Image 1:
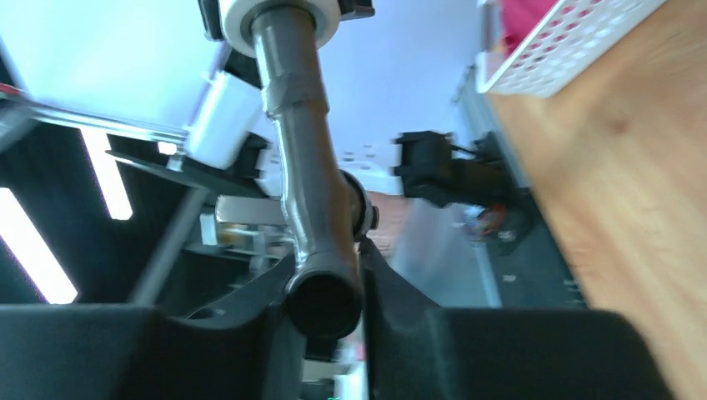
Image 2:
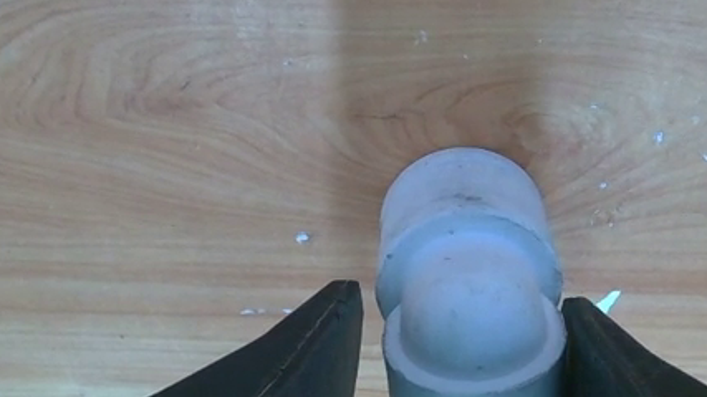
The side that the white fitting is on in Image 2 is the right.
